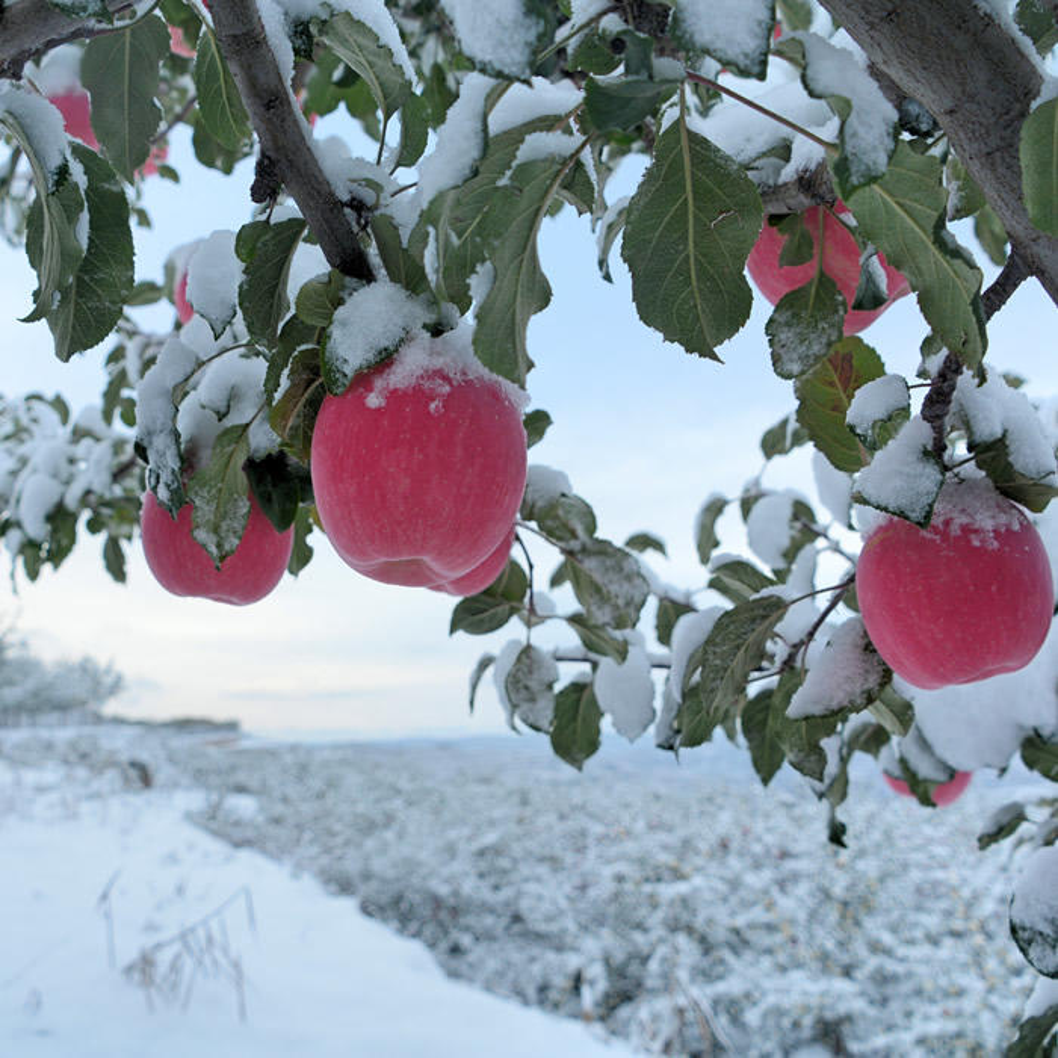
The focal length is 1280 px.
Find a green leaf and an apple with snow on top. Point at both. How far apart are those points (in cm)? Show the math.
Green leaf: pixel (691, 242), depth ≈ 44.4 cm
Apple with snow on top: pixel (420, 470), depth ≈ 48.6 cm
Offset across the image ≈ 12.5 cm
Depth offset = 48.6 - 44.4 = 4.2 cm
Straight-line distance = √(offset across the image² + depth offset²) = √(12.5² + 4.2²) = 13.2 cm
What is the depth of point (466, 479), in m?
0.494
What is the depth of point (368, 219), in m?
0.477
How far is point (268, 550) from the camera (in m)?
0.647
